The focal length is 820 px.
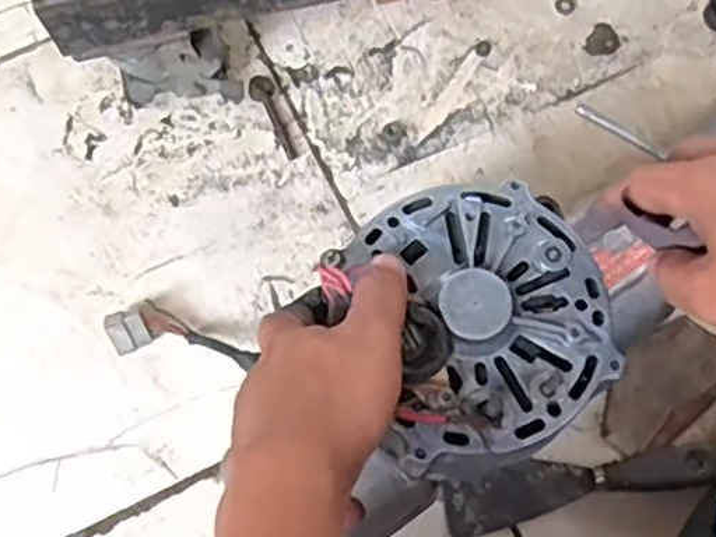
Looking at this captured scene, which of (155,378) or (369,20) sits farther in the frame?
(369,20)

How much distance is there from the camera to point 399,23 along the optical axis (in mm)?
702

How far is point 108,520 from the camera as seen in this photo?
59.1 cm

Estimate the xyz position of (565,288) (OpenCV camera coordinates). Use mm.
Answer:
(102, 10, 406)

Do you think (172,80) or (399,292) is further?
(172,80)

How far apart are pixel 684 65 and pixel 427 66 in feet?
0.707

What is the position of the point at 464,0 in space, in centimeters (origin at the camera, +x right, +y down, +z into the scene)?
(9.2, -23.1, 70.8)

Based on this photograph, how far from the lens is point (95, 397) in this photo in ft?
2.010

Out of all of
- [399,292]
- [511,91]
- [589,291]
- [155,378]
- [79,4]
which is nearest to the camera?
[399,292]

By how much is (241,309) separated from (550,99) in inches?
12.15

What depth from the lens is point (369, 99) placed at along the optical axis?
2.243 feet

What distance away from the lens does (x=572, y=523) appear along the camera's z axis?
23.21 inches

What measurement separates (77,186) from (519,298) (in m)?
0.404

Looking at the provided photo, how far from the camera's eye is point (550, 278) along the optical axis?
40.7 cm

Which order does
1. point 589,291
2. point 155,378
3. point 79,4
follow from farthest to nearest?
point 155,378 > point 79,4 > point 589,291

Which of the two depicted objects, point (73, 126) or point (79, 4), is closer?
point (79, 4)

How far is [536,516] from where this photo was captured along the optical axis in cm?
59.3

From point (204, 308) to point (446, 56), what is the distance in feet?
0.957

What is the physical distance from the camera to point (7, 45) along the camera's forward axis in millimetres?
685

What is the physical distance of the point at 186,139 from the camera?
0.670 m

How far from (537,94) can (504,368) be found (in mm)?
361

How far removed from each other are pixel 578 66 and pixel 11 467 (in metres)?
0.549

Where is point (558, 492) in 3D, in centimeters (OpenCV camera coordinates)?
(14.4, 16.1, 59.2)
